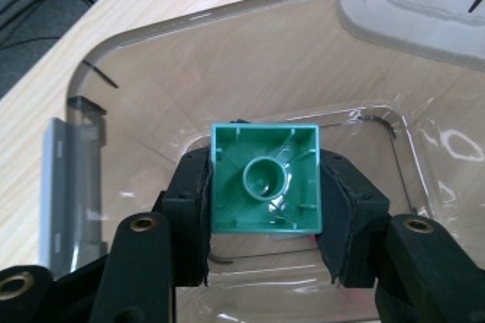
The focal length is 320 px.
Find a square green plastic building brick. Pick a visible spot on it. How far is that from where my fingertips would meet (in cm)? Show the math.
Where the fingertips would meet: pixel (261, 180), depth ≈ 11.4 cm
Square green plastic building brick: pixel (243, 213), depth ≈ 9.7 cm
Forward = object depth - fingertip depth = 9.7 - 11.4 = -1.7 cm
Right of the fingertips ≈ -0.7 cm
Down from the fingertips ≈ 0.9 cm
Distance = √(forward² + right² + down²) = √((-1.7)² + (-0.7)² + 0.9²) = 2.0 cm
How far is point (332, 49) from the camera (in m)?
0.291
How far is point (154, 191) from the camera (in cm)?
23.2
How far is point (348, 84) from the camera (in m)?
0.280
